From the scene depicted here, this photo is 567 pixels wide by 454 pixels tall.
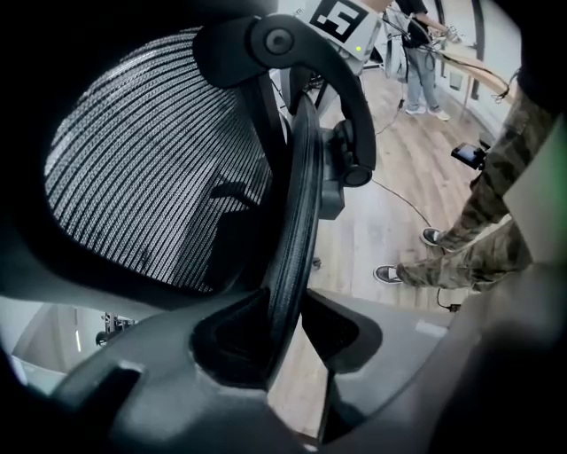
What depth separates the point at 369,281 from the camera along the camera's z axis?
71.5 cm

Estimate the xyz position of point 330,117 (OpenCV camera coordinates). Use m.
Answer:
(0.620, -1.415, 1.416)

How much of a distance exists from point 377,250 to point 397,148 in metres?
0.981

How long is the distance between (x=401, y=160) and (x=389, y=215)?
0.560 m

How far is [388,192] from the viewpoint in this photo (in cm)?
84.6

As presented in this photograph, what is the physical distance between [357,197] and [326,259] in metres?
0.542

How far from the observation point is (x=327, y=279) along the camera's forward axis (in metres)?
0.850

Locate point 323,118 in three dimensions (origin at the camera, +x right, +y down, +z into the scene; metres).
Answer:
(0.539, -1.435, 1.470)

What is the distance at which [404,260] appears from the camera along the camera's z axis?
654 millimetres

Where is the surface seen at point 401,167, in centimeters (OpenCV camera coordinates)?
(98.2, -48.5, 84.4)

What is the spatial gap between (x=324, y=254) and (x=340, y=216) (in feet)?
1.036

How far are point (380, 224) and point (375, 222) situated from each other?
0.136 ft

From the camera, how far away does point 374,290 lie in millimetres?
682

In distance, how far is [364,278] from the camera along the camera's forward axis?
0.738 m

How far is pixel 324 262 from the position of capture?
90.7cm

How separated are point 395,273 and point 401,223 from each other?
33.7cm

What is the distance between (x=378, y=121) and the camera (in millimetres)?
1101

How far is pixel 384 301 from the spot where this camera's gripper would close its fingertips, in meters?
0.887

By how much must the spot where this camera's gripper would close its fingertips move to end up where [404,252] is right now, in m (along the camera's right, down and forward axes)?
(0.759, 0.118, 0.560)

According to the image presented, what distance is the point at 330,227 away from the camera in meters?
0.986
